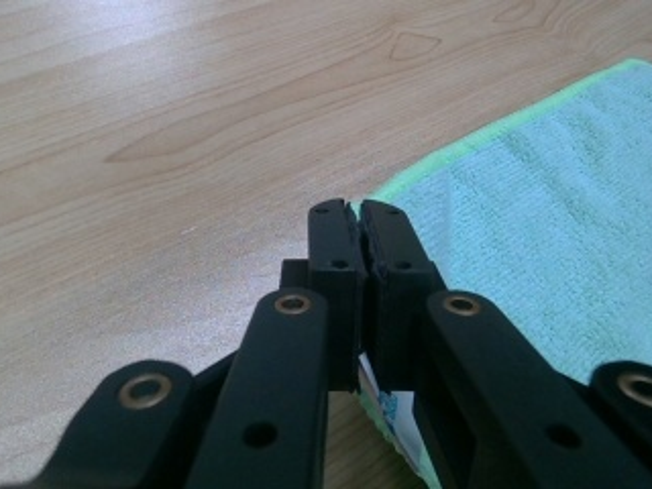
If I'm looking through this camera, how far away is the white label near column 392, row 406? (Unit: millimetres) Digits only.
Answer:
108
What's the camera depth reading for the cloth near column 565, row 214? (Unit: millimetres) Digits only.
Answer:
176
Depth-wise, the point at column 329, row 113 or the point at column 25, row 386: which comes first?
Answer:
point at column 25, row 386
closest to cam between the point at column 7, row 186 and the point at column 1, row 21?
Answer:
point at column 7, row 186
